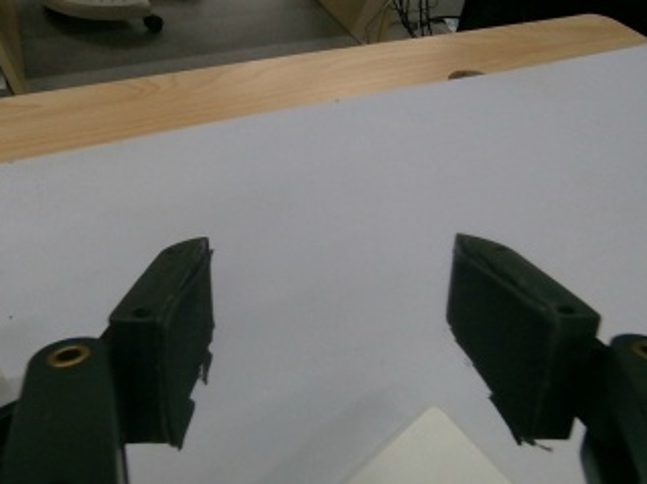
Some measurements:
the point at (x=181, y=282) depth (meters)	0.080
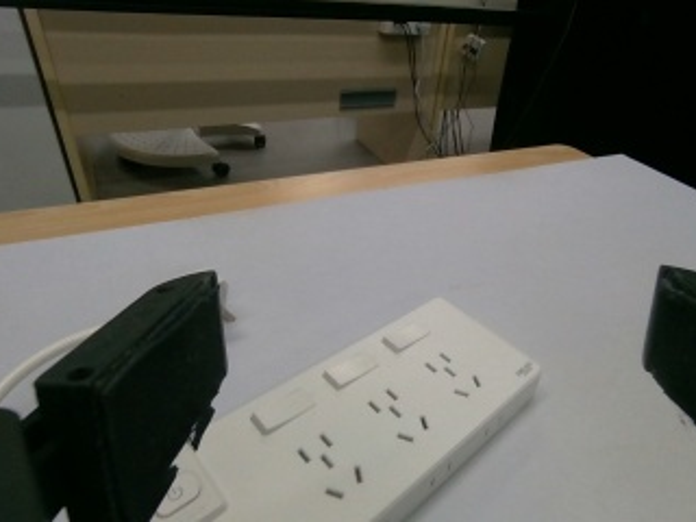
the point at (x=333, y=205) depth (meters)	0.471
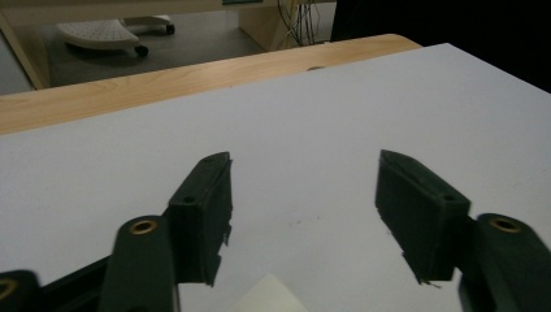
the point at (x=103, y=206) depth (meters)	0.188
